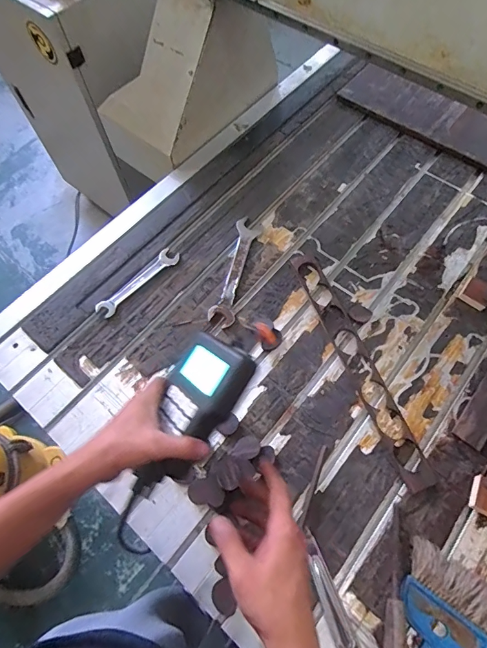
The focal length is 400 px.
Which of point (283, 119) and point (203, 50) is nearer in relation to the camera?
point (203, 50)

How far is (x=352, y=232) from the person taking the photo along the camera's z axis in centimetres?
84.0

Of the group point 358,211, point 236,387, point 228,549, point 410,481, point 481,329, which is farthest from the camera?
point 358,211

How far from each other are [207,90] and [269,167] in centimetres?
21.4

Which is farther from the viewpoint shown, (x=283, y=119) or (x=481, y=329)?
(x=283, y=119)

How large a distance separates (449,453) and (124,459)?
1.708 ft

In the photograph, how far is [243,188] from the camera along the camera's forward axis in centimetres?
89.8

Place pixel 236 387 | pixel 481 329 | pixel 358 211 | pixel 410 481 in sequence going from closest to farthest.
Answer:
pixel 236 387 → pixel 410 481 → pixel 481 329 → pixel 358 211

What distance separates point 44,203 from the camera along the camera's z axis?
1.862 m

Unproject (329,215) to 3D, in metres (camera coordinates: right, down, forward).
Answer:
(0.188, -0.240, 0.861)

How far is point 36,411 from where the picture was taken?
0.716 m

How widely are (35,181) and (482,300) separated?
6.627ft

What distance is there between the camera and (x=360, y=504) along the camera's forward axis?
2.078 ft

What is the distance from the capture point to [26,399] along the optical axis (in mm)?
731

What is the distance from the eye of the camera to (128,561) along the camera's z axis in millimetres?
1285

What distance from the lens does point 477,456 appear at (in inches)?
25.41

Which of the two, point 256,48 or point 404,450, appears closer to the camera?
point 404,450

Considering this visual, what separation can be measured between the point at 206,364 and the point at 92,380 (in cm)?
33.1

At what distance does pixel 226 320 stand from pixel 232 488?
29.2cm

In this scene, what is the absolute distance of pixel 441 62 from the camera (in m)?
0.538

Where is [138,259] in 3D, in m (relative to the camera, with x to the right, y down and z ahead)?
(-0.217, -0.135, 0.826)

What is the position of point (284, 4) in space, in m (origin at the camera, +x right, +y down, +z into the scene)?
(0.067, -0.524, 0.624)

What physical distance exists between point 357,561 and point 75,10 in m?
1.282
